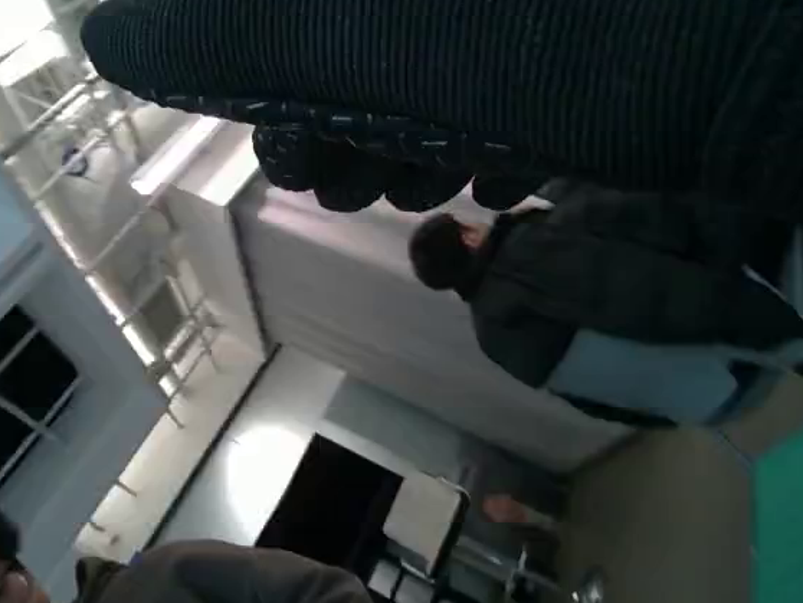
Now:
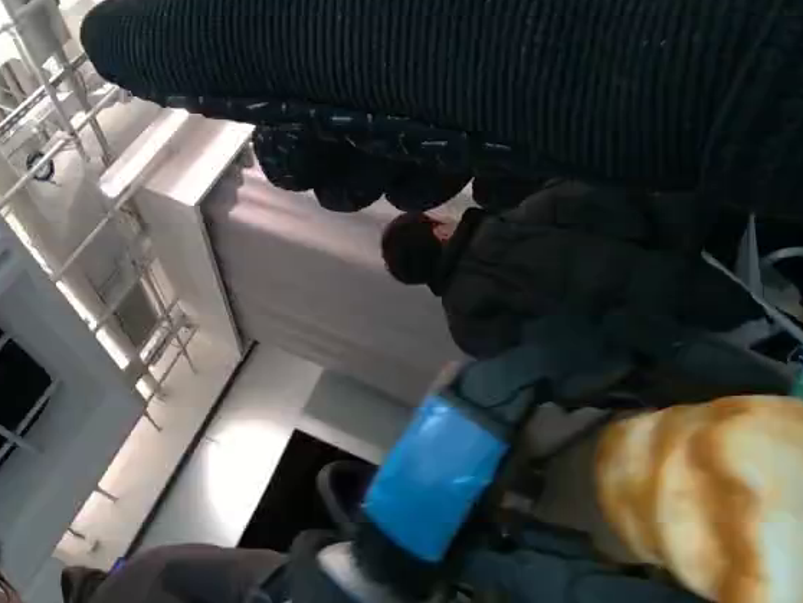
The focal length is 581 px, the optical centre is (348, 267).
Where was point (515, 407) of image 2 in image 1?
moved
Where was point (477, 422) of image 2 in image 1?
moved
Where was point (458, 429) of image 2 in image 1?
moved
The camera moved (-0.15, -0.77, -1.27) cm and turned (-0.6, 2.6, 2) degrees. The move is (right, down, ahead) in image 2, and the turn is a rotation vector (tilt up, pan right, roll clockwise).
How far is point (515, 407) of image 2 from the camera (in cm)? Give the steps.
Same point in image 1: it moved, so can't triangulate
Estimated depth ≈ 18.2 cm
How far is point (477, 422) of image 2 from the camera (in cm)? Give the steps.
Same point in image 1: it moved, so can't triangulate
Estimated depth ≈ 17.9 cm
